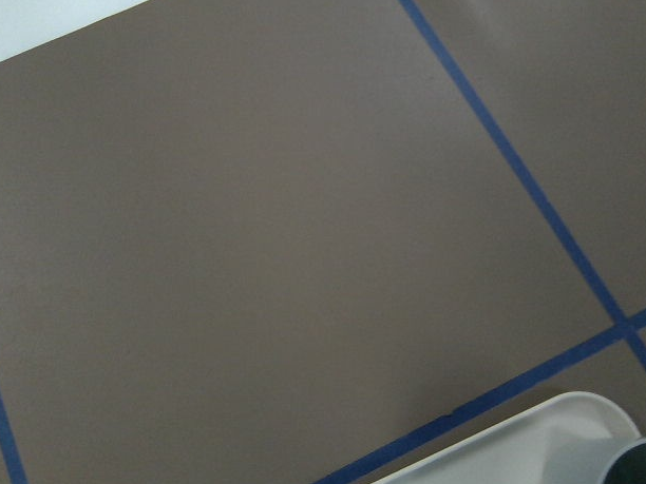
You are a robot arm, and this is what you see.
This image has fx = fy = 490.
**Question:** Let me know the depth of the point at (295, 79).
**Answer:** 0.388 m

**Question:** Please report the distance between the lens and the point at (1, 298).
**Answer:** 0.346 m

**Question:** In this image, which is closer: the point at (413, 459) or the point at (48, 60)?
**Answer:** the point at (413, 459)

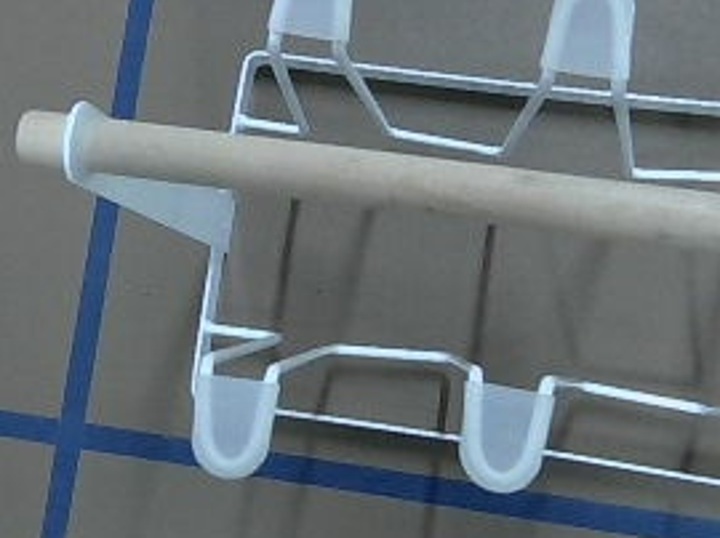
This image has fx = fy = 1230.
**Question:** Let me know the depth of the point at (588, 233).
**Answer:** 0.278 m

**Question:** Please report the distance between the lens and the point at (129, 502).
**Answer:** 0.456 m

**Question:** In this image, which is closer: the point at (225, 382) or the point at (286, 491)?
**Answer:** the point at (225, 382)

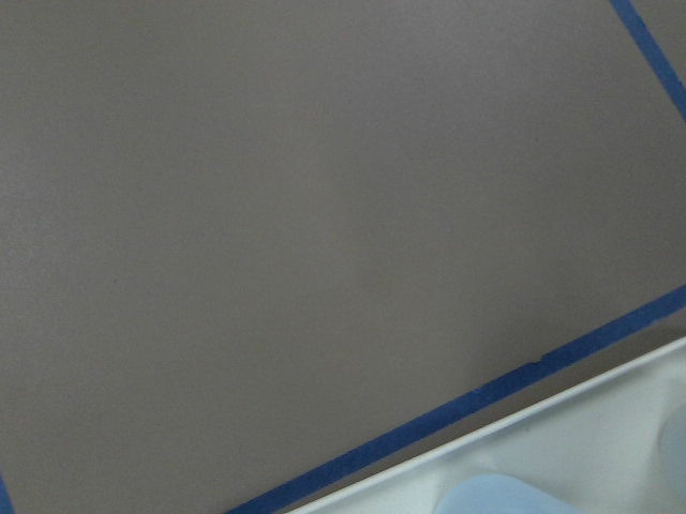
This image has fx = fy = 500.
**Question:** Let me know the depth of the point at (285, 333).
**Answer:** 0.252 m

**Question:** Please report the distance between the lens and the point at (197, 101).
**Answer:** 0.271 m

